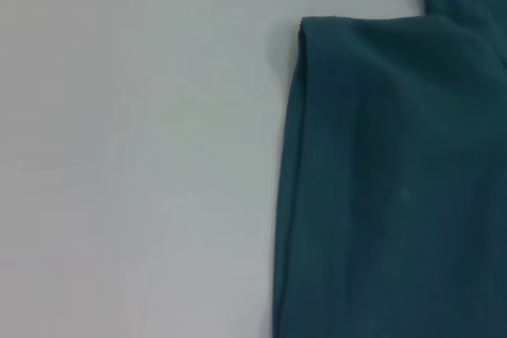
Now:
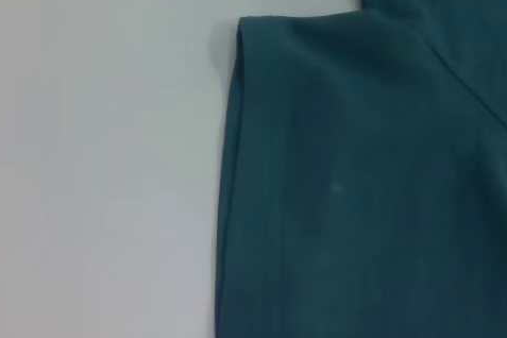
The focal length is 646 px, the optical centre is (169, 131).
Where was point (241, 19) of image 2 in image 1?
[304, 19]
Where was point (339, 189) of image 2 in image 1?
[408, 196]
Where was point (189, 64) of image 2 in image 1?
[249, 64]
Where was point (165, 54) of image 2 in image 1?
[224, 53]
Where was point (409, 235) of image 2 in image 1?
[482, 247]
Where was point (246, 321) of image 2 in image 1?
[310, 329]
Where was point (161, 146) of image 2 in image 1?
[219, 144]
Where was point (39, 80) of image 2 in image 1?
[97, 74]
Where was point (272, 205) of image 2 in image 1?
[337, 210]
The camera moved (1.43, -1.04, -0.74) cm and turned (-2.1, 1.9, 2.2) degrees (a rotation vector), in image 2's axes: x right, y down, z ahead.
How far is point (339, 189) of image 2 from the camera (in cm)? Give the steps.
Same point in image 1: (408, 196)
Lens distortion: small
With the camera's turn undone = (408, 196) rotated by (2.1, -1.9, -2.2) degrees = (385, 163)
Shift in x = 385 − 339 = 46 px
Pixels from centre = 385 − 169 = 216 px
Depth = (focal length × move right − pixels from centre × move ahead) ÷ shift = (646 × 1.43 − 216 × (-0.74)) ÷ 46 = (923.78 − (-159.84)) ÷ 46 = 1083.62 ÷ 46 = 23.6 cm
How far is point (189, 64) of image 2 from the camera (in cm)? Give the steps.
Same point in image 1: (249, 64)
Lens distortion: small
With the camera's turn undone = (249, 64) rotated by (2.1, -1.9, -2.2) degrees = (225, 38)
Shift in x = 225 − 189 = 36 px
Pixels from centre = 225 − 169 = 56 px
Depth = (focal length × move right − pixels from centre × move ahead) ÷ shift = (646 × 1.43 − 56 × (-0.74)) ÷ 36 = (923.78 − (-41.44)) ÷ 36 = 965.22 ÷ 36 = 26.8 cm
